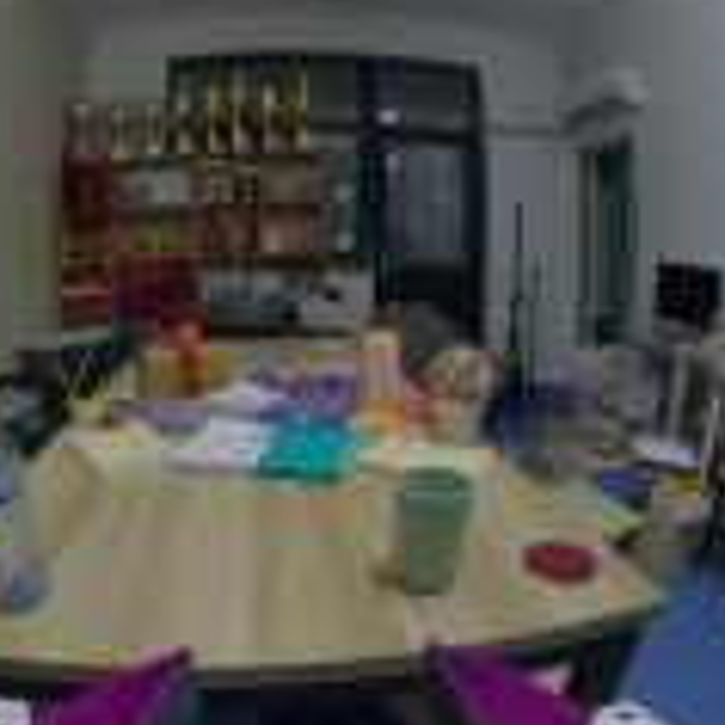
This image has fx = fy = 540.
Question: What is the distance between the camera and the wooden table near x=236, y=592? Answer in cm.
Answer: 48.1 cm.

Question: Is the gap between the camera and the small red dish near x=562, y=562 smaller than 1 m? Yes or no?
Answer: Yes.

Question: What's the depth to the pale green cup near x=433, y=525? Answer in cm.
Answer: 48.1 cm.

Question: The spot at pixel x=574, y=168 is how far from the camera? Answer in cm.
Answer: 406.2 cm.

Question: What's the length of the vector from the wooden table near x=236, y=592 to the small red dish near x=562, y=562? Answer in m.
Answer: 0.363 m.

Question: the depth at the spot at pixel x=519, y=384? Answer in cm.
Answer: 383.7 cm.

